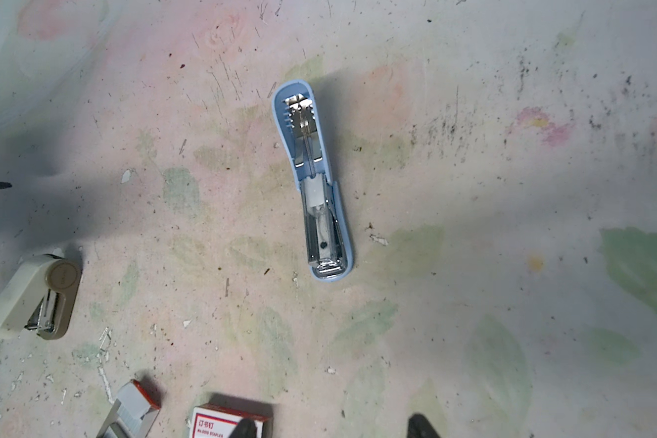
Would the red-and-white box at pixel x=215, y=419 get closer to the centre if the camera's view shifted left?
Answer: yes
A person stands in front of the camera, facing it. Which of their hands, right or left, is farther from the stapler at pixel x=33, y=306?
Answer: left
From the viewpoint of someone looking out from the camera, is the red-and-white box at pixel x=215, y=419 on their left or right?
Answer: left
